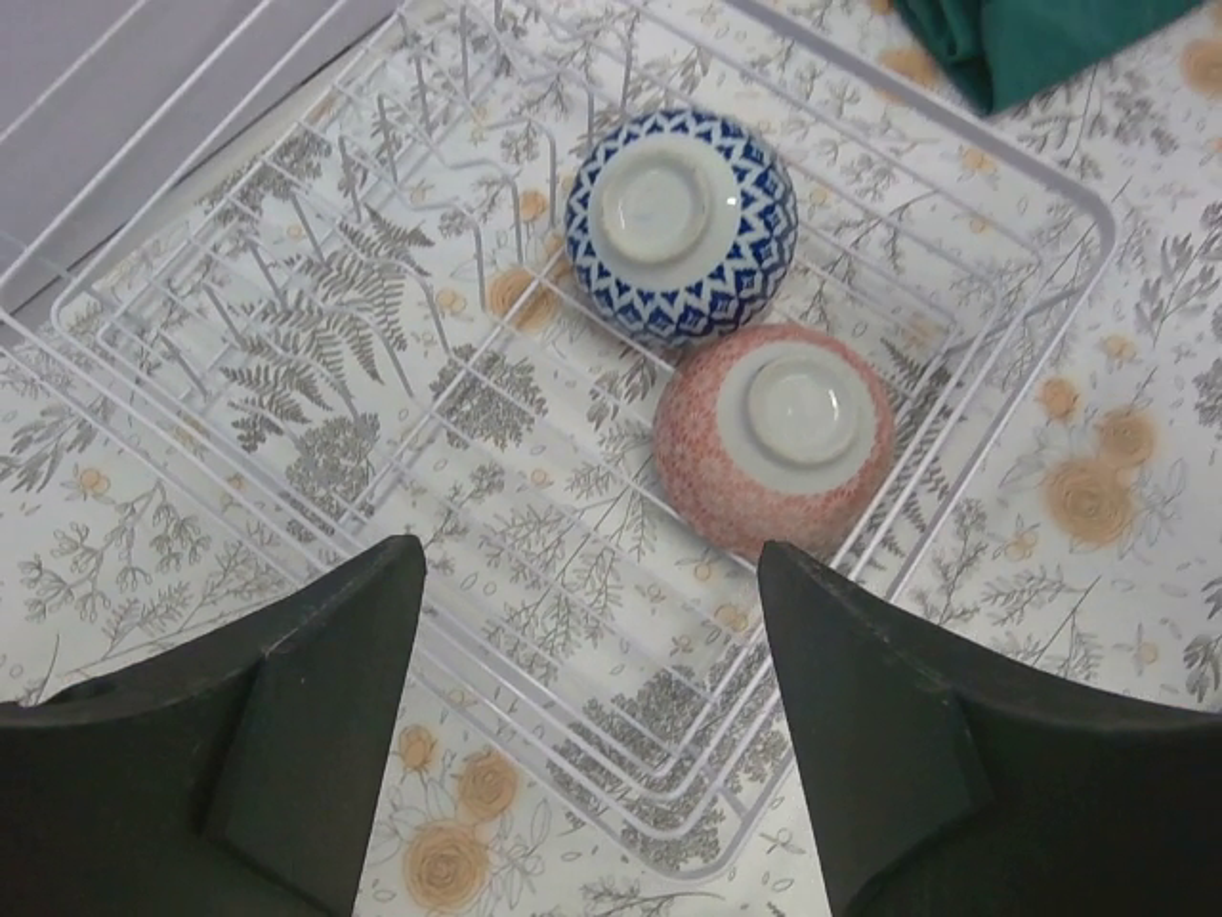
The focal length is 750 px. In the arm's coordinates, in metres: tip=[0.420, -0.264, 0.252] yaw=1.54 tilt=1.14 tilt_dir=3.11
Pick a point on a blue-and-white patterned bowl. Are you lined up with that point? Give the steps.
Blue-and-white patterned bowl: at (680, 214)
Going straight down, the gripper lands at: (599, 623)
Gap right in the image ~ 0.036 m
Gap up in the image ~ 0.167 m
Image right, in the arm's axes = (cos(yaw), sin(yaw)) = (cos(1.54), sin(1.54)) = (0.031, 1.000)
Image up, in the arm's axes = (-sin(yaw), cos(yaw)) = (-1.000, 0.031)
Move = gap right * image right + gap up * image up = 0.036 * (0.031, 1.000) + 0.167 * (-1.000, 0.031) = (-0.166, 0.041) m
New position = tip + move = (0.420, -0.264) + (-0.166, 0.041) = (0.254, -0.223) m
Distance to move = sqrt((-0.166)**2 + 0.041**2) = 0.171 m
Lined up (within 0.02 m)? 0.171 >= 0.02, so no
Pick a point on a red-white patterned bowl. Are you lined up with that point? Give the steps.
Red-white patterned bowl: at (774, 428)
Going straight down, the gripper lands at: (599, 623)
Gap right in the image ~ 0.073 m
Gap up in the image ~ 0.075 m
Image right, in the arm's axes = (cos(yaw), sin(yaw)) = (cos(1.54), sin(1.54)) = (0.031, 1.000)
Image up, in the arm's axes = (-sin(yaw), cos(yaw)) = (-1.000, 0.031)
Move = gap right * image right + gap up * image up = 0.073 * (0.031, 1.000) + 0.075 * (-1.000, 0.031) = (-0.073, 0.075) m
New position = tip + move = (0.420, -0.264) + (-0.073, 0.075) = (0.347, -0.189) m
Distance to move = sqrt((-0.073)**2 + 0.075**2) = 0.105 m
Lined up (within 0.02 m)? 0.105 >= 0.02, so no
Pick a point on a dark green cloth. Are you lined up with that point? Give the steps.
Dark green cloth: at (1003, 48)
Going straight down, the gripper lands at: (599, 623)
Gap right in the image ~ 0.218 m
Gap up in the image ~ 0.301 m
Image right, in the arm's axes = (cos(yaw), sin(yaw)) = (cos(1.54), sin(1.54)) = (0.031, 1.000)
Image up, in the arm's axes = (-sin(yaw), cos(yaw)) = (-1.000, 0.031)
Move = gap right * image right + gap up * image up = 0.218 * (0.031, 1.000) + 0.301 * (-1.000, 0.031) = (-0.294, 0.227) m
New position = tip + move = (0.420, -0.264) + (-0.294, 0.227) = (0.126, -0.037) m
Distance to move = sqrt((-0.294)**2 + 0.227**2) = 0.371 m
Lined up (within 0.02 m)? 0.371 >= 0.02, so no
